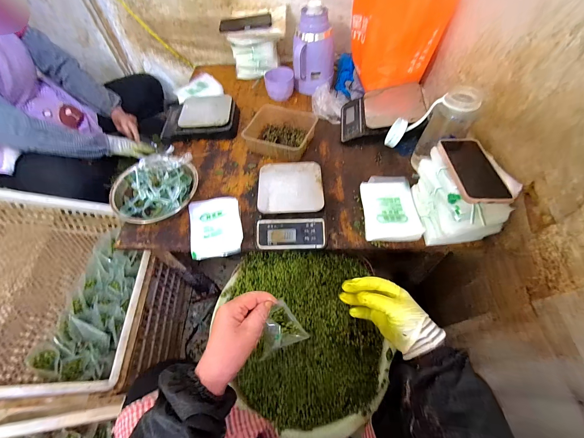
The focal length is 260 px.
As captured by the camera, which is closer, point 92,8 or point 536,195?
point 536,195

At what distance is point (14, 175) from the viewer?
2.475 ft

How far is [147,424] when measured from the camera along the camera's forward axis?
0.891ft

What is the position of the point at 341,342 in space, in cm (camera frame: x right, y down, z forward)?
(9.8, 24.1, 50.2)

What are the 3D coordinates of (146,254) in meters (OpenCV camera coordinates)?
(-0.400, 0.098, 0.701)

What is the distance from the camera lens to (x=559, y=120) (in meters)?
0.389

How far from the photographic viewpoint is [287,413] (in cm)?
47.4

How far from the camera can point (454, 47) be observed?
2.069 ft

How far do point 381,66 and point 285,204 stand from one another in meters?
0.497

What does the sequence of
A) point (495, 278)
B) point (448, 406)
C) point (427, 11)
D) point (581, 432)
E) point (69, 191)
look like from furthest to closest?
1. point (69, 191)
2. point (427, 11)
3. point (495, 278)
4. point (581, 432)
5. point (448, 406)

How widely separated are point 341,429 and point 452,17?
0.919m

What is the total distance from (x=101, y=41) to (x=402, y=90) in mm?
1060

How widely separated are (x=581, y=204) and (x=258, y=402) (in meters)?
0.612

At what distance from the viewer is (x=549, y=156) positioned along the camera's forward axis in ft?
1.330

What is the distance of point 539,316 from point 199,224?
2.146 ft

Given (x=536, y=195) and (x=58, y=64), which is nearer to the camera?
(x=536, y=195)

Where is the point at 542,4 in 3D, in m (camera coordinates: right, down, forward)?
(0.396, -0.338, 0.404)

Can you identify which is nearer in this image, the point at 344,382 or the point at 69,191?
the point at 344,382

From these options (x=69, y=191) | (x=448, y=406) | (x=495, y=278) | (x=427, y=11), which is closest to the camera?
(x=448, y=406)

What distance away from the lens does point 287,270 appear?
0.565 metres

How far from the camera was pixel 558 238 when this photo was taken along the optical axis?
391 millimetres

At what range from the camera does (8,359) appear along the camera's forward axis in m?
0.608

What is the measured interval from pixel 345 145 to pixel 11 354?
98.2 cm
